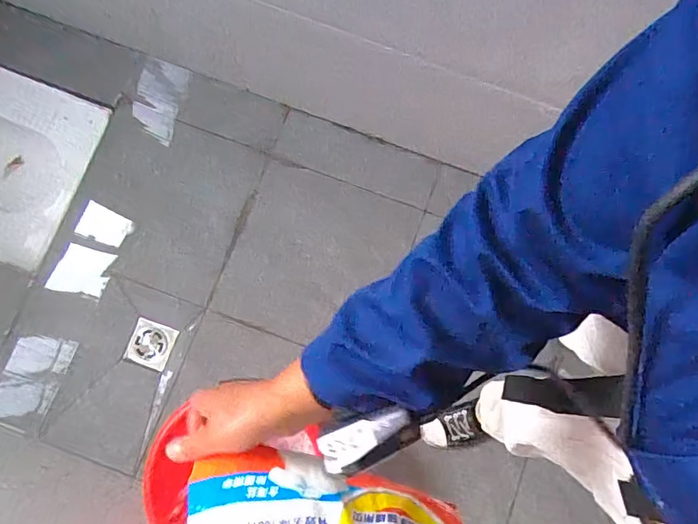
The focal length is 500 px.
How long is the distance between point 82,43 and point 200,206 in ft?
1.608

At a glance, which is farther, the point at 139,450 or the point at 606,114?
the point at 139,450

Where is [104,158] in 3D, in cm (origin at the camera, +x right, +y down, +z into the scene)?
(-60.5, -25.6, 122.6)

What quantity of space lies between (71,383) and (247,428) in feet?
3.165

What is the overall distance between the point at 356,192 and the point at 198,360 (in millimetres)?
536

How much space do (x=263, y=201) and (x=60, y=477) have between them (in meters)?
0.754

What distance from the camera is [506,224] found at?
0.897ft

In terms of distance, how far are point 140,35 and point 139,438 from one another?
92.2cm

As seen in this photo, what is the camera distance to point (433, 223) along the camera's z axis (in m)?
1.182

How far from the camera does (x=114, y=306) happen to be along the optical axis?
1154 millimetres

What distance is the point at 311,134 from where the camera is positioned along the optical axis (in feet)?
3.917

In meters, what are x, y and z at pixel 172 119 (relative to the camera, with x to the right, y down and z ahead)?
(-0.434, -0.349, 1.217)

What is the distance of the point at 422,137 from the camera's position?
1214 millimetres

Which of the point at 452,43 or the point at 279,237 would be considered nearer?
the point at 452,43

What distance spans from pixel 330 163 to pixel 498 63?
522 millimetres

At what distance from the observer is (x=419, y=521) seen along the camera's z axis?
16.37 inches

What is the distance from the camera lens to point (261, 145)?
3.844ft

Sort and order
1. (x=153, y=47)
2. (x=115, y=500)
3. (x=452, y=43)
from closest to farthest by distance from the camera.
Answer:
(x=452, y=43), (x=115, y=500), (x=153, y=47)

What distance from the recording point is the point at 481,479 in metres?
1.132

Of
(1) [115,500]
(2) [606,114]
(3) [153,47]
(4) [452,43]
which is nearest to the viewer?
(2) [606,114]

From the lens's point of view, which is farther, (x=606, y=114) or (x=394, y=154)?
(x=394, y=154)

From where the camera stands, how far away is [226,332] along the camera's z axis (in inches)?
44.97

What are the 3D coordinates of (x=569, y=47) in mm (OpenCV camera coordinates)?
(310, -302, 698)
